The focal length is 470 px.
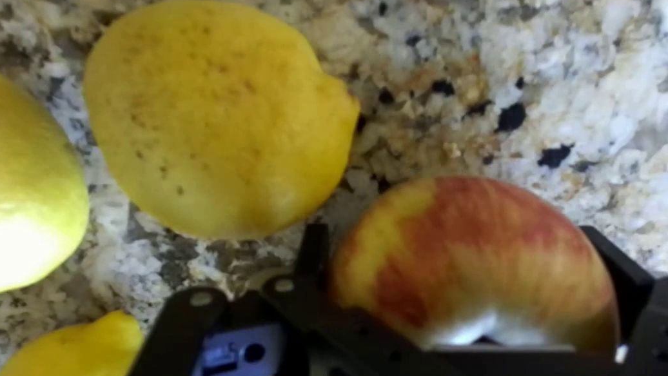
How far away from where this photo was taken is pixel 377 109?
16.2cm

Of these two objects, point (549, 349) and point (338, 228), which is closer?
point (549, 349)

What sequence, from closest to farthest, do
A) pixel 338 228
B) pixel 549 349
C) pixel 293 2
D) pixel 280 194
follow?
pixel 549 349 → pixel 280 194 → pixel 293 2 → pixel 338 228

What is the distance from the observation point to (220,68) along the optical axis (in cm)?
10.6

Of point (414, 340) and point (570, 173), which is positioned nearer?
point (414, 340)

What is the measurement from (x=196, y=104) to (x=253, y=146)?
0.01 metres

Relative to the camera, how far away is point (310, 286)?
11.7 cm

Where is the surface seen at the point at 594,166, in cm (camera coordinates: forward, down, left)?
(16.6, -0.8, -9.4)

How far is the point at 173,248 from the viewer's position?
0.18m

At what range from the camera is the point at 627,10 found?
15.2 centimetres

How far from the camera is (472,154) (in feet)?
0.54

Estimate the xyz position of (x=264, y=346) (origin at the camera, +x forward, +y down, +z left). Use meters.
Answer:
(0.116, 0.039, 0.017)

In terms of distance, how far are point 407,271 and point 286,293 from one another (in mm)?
30

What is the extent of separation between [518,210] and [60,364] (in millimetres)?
140

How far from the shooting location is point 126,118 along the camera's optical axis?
0.352ft

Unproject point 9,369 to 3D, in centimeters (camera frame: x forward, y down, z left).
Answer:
(14.9, 5.6, 9.9)

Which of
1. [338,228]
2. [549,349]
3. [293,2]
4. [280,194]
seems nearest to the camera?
[549,349]

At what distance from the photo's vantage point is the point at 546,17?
15.3cm

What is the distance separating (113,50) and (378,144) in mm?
86

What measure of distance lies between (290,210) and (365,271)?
2.5 centimetres

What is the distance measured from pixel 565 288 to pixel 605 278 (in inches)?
0.61

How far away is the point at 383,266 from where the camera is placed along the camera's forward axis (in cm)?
11.0
